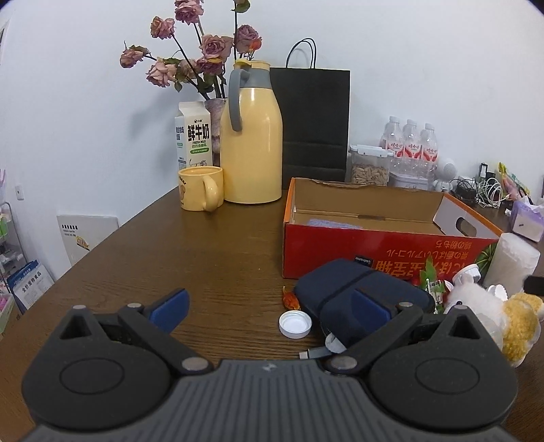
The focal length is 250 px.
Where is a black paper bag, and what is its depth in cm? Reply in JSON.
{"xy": [311, 122], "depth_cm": 59.5}
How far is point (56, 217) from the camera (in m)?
0.907
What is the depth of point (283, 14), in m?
0.559
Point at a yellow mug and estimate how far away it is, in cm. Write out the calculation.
Location: (201, 189)
Endpoints: (179, 189), (223, 188)
Size in pixels = √((223 − 179)² + (189 − 188)²) = 44 px
Physical size ≈ 9.2 cm
Depth = focal length × physical size ÷ size in pixels = 250 × 9.2 ÷ 44 = 52.3 cm
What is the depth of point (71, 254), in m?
0.972
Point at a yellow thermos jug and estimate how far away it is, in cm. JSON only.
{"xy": [251, 135], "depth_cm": 48.3}
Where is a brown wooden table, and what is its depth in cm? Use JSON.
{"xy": [203, 245], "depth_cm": 37.1}
